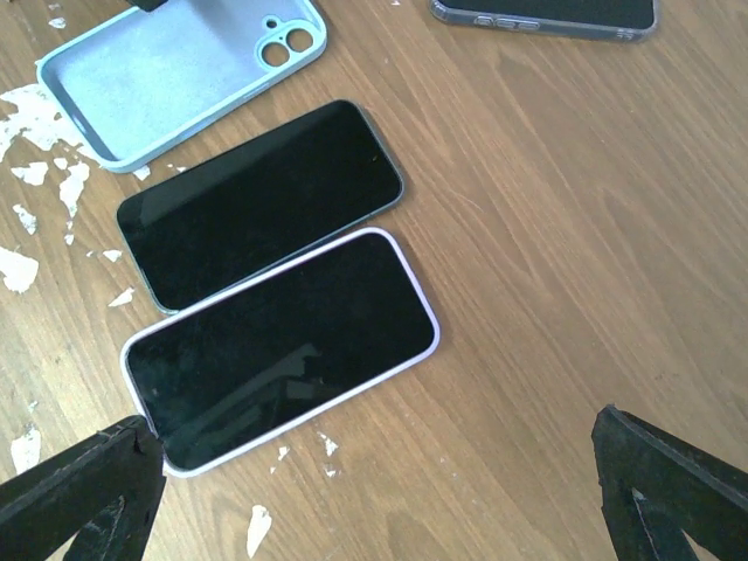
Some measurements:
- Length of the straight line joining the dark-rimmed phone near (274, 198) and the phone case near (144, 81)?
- 10.4cm.
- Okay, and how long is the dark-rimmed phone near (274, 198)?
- 14.6cm.
